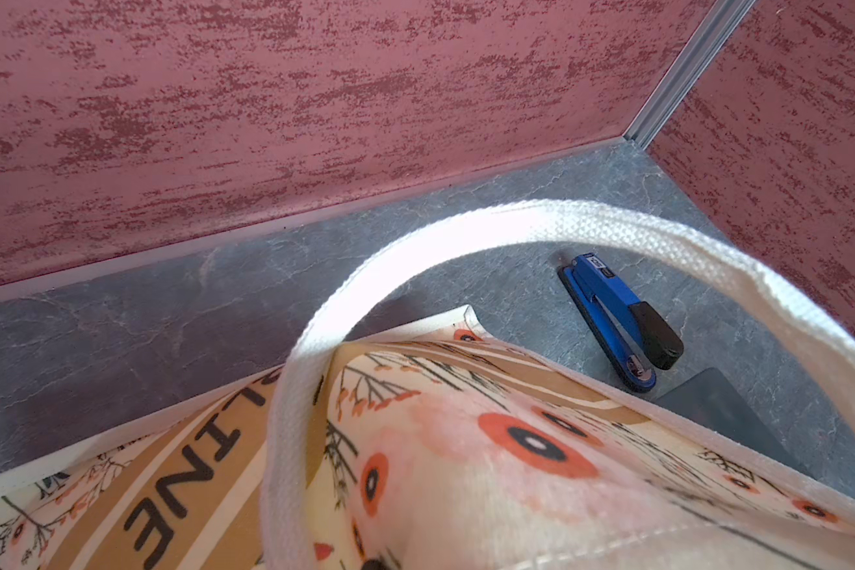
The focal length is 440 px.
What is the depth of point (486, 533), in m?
0.076
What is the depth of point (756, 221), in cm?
65.3
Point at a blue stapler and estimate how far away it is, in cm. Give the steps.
Pixel: (603, 296)
Edges: (577, 257), (657, 368)
Span in the image = √((657 - 577)² + (368 - 257)²) = 137 px
Physical span ≈ 13.8 cm
Depth = focal length × physical span / span in the image = 440 × 13.8 / 137 = 44.3 cm
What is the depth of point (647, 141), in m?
0.736
